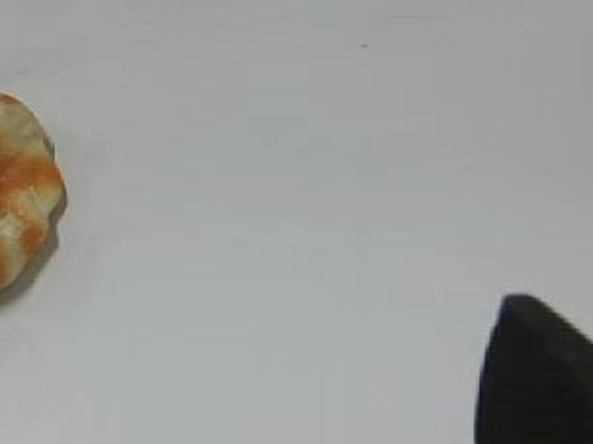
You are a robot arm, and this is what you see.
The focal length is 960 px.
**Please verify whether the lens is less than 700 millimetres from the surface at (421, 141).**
yep

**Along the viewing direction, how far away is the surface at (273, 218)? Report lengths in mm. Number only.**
400

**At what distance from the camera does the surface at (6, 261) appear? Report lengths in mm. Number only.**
364

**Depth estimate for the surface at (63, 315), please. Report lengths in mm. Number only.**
372

